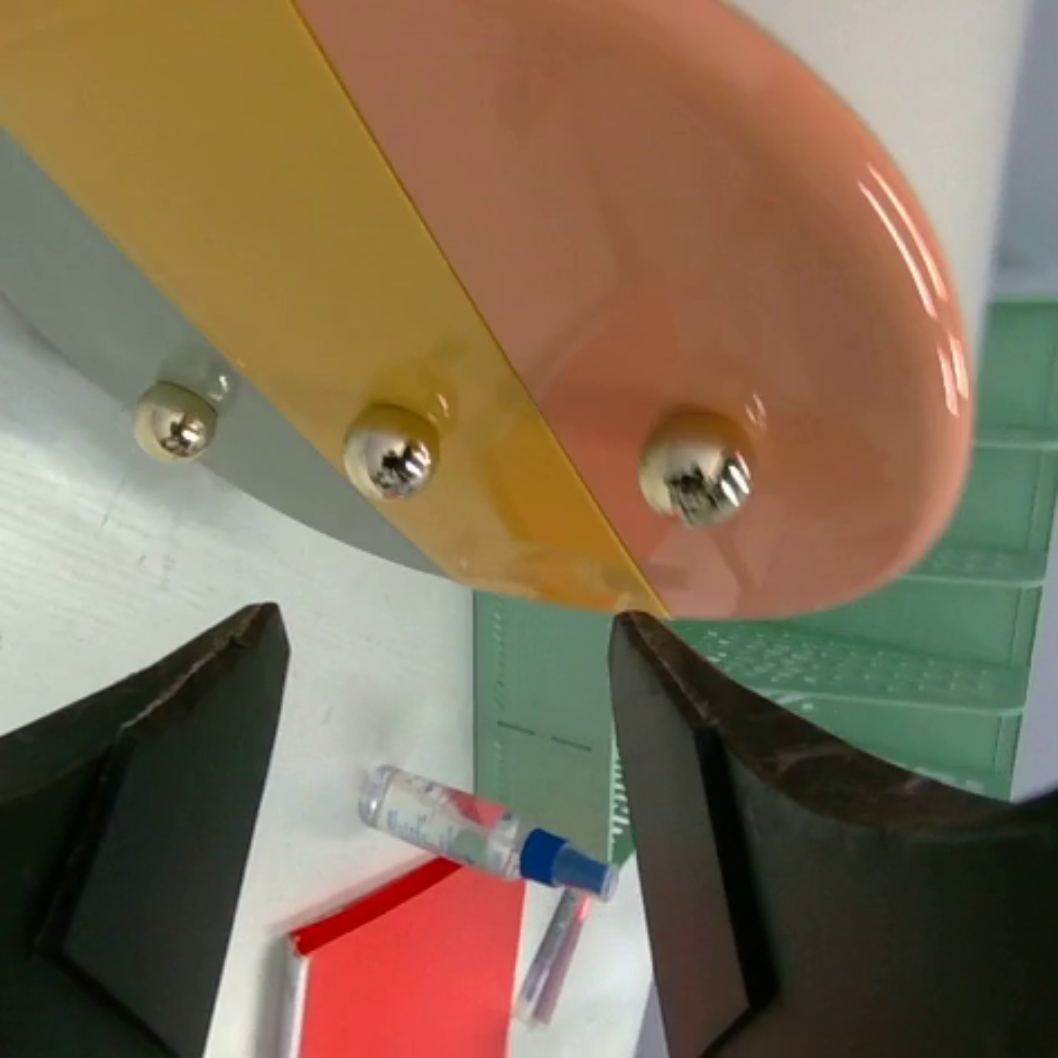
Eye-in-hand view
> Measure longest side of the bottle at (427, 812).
~13.0 centimeters
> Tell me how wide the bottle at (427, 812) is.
~3.0 centimeters
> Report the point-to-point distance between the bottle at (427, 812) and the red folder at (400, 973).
~11.1 centimeters
